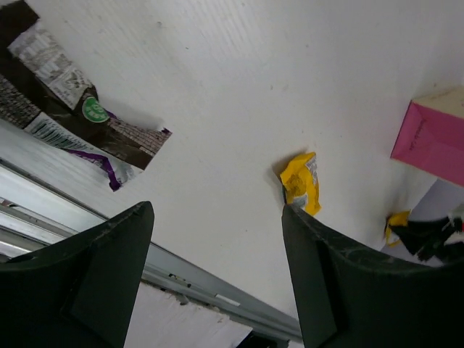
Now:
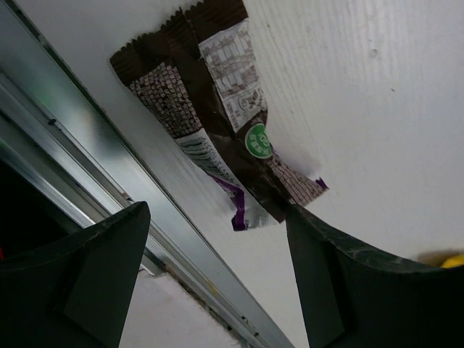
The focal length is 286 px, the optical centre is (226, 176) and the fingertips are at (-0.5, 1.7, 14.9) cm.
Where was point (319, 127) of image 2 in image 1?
[145, 89]
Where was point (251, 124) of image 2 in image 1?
[83, 99]
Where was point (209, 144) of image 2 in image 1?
[53, 123]
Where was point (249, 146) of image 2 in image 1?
[87, 116]
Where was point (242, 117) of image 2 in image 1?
[72, 95]
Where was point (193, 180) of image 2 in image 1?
[61, 164]
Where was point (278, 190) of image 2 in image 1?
[126, 143]
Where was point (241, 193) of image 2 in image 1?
[105, 159]
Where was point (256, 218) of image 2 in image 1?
[124, 173]
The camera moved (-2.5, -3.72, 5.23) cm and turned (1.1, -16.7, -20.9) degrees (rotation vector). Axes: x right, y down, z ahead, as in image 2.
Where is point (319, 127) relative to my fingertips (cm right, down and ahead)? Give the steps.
In image 1: (145, 89)
Lens distortion: small
With the camera's turn undone = (145, 89) rotated by (-1.1, 16.7, 20.9) degrees = (263, 89)
Shift in x = 263 - 319 = -56 px
Pixels from centre = 263 - 226 = 37 px
Depth = (focal length * move right - pixels from centre * move ahead) / shift = (286 * (-2.5) - 37 * 5.23) / (-56) = (-715 - 193.51) / (-56) = -908.51 / (-56) = 16.2 cm
Right of the camera = (x - centre x) * depth / focal length = (319 - 226) * 16.2 / 286 = 5.3 cm
Down from the camera = (y - centre y) * depth / focal length = (127 - 176) * 16.2 / 286 = -2.8 cm
From the fingertips = (right, down, depth) - fingertips = (5.3, -2.8, 16.2) - (-0.5, 1.7, 14.9) = (5.8, -4.5, 1.3) cm
Between the fingers? no
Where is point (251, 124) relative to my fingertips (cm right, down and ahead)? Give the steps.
In image 1: (83, 99)
Lens distortion: small
With the camera's turn undone = (83, 99) rotated by (-1.1, 16.7, 20.9) degrees = (207, 83)
Shift in x = 207 - 251 = -44 px
Pixels from centre = 207 - 226 = -19 px
Depth = (focal length * move right - pixels from centre * move ahead) / shift = (286 * (-2.5) - (-19) * 5.23) / (-44) = (-715 - (-99.37)) / (-44) = -615.63 / (-44) = 14.0 cm
Right of the camera = (x - centre x) * depth / focal length = (251 - 226) * 14.0 / 286 = 1.2 cm
Down from the camera = (y - centre y) * depth / focal length = (124 - 176) * 14.0 / 286 = -2.5 cm
From the fingertips = (right, down, depth) - fingertips = (1.2, -2.5, 14.0) - (-0.5, 1.7, 14.9) = (1.7, -4.2, -0.9) cm
Between the fingers? no
